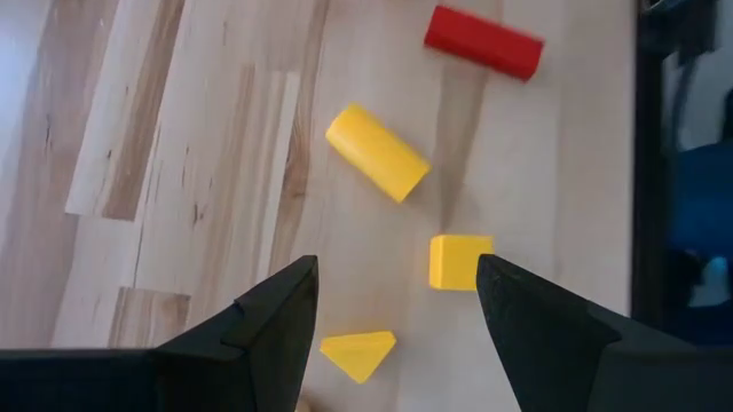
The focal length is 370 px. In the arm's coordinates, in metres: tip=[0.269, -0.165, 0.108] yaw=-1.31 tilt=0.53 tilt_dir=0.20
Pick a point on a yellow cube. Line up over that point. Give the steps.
Yellow cube: at (460, 262)
Going straight down, the gripper lands at: (379, 275)
Gap right in the picture ≈ 0.043 m
Gap up in the picture ≈ 0.007 m
Picture right, in the arm's axes = (cos(yaw), sin(yaw)) = (cos(-1.31), sin(-1.31)) = (0.258, -0.966)
Picture up, in the arm's axes = (-sin(yaw), cos(yaw)) = (0.966, 0.258)
Move = gap right × picture right + gap up × picture up = 0.043 × (0.258, -0.966) + 0.007 × (0.966, 0.258) = (0.018, -0.040) m
New position = tip + move = (0.269, -0.165) + (0.018, -0.040) = (0.287, -0.205) m
Length of the move = √(0.018² + (-0.040)²) = 0.044 m
Lined up to begin with (within 0.02 m)? 0.044 ≥ 0.02, so no
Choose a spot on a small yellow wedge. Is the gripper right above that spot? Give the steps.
Small yellow wedge: at (357, 354)
Going straight down, the gripper lands at: (379, 275)
Gap right in the picture ≈ -0.013 m
Gap up in the picture ≈ -0.040 m
Picture right, in the arm's axes = (cos(yaw), sin(yaw)) = (cos(-1.31), sin(-1.31)) = (0.258, -0.966)
Picture up, in the arm's axes = (-sin(yaw), cos(yaw)) = (0.966, 0.258)
Move = gap right × picture right + gap up × picture up = -0.013 × (0.258, -0.966) + (-0.040) × (0.966, 0.258) = (-0.042, 0.002) m
New position = tip + move = (0.269, -0.165) + (-0.042, 0.002) = (0.227, -0.163) m
Length of the move = √((-0.042)² + 0.002²) = 0.042 m
Lined up (within 0.02 m)? 0.042 ≥ 0.02, so no
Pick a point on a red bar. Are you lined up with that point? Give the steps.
Red bar: at (483, 42)
Going straight down, the gripper lands at: (379, 275)
Gap right in the picture ≈ 0.069 m
Gap up in the picture ≈ 0.148 m
Picture right, in the arm's axes = (cos(yaw), sin(yaw)) = (cos(-1.31), sin(-1.31)) = (0.258, -0.966)
Picture up, in the arm's axes = (-sin(yaw), cos(yaw)) = (0.966, 0.258)
Move = gap right × picture right + gap up × picture up = 0.069 × (0.258, -0.966) + 0.148 × (0.966, 0.258) = (0.161, -0.028) m
New position = tip + move = (0.269, -0.165) + (0.161, -0.028) = (0.430, -0.193) m
Length of the move = √(0.161² + (-0.028)²) = 0.163 m
Lined up (within 0.02 m)? 0.163 ≥ 0.02, so no
